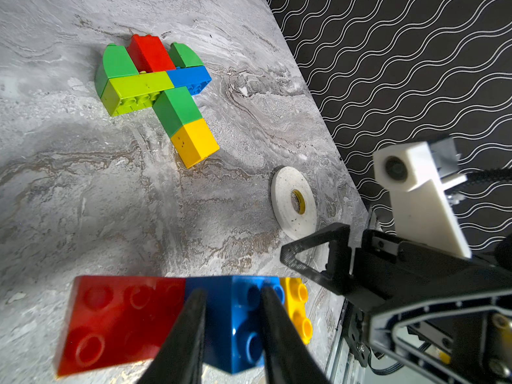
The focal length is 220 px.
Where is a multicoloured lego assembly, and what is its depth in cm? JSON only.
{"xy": [144, 78], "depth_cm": 20.3}
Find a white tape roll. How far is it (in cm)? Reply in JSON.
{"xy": [298, 223], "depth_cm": 34.3}
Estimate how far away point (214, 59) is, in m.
0.33
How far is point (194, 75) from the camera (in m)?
0.25
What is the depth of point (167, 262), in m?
0.20
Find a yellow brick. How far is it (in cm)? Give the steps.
Position in the image: (194, 141)
Edge pixels: (177, 151), (211, 132)
Apparent size = √((211 - 177)² + (151 - 132)²) = 39 px
Physical size ≈ 4.0 cm
Distance = focal length · physical size / apparent size = 220 · 4.0 / 39 = 22.6 cm
